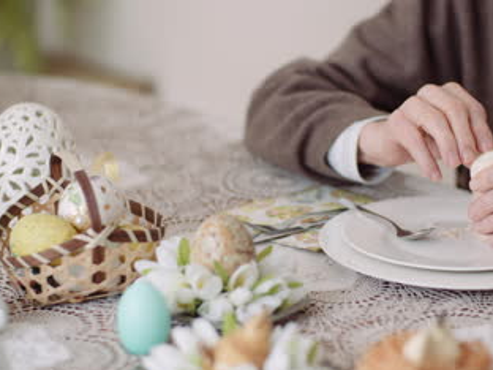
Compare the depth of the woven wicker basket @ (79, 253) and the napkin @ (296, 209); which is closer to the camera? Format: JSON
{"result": "woven wicker basket"}

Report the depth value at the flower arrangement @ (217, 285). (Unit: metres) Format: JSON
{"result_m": 1.13}

